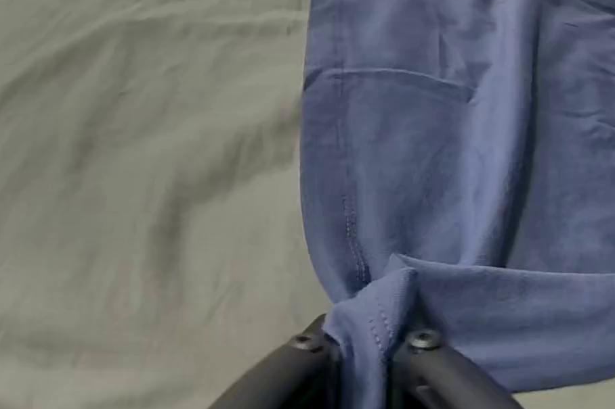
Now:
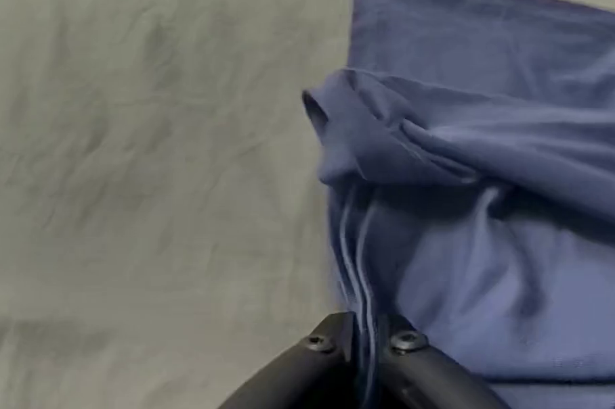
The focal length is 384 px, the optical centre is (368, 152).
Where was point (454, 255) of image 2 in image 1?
[374, 14]
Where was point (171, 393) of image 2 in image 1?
[235, 48]
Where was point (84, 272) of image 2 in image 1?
[169, 17]
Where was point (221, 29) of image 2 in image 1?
out of view
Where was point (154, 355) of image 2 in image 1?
[223, 37]
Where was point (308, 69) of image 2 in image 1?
out of view
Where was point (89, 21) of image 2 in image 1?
out of view
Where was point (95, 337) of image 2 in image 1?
[183, 36]
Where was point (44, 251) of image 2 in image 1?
[134, 14]
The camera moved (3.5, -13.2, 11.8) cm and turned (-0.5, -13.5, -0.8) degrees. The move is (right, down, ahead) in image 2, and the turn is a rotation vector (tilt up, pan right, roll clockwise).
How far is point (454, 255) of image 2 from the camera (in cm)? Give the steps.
Same point in image 1: (374, 14)
Lens distortion: small
Corrected for the turn = (374, 14) rotated by (0.5, 13.5, 0.8) degrees = (469, 6)
Shift in y = 6 − 255 = -249 px
Pixels from centre = 6 − 152 = -146 px
Depth = (focal length × move down − pixels from centre × move ahead) / shift = (384 × (-13.2) − (-146) × 11.8) / (-249) = (-5068.8 − (-1722.8)) / (-249) = -3346 / (-249) = 13.4 cm
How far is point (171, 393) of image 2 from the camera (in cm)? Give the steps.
Same point in image 1: (235, 48)
Lens distortion: too large to triangulate
Estimated depth ≈ 9.0 cm
